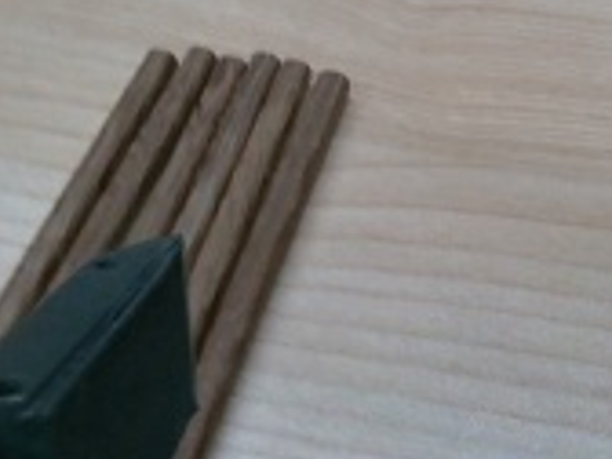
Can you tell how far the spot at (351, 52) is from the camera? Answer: Roughly 19 cm from the viewpoint.
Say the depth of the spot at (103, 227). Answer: Maybe 16 cm.
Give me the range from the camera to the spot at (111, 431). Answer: Roughly 7 cm.
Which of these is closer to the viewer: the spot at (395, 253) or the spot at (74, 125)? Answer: The spot at (395, 253) is closest.
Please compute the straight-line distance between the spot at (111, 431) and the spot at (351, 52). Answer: Estimated: 14 cm.
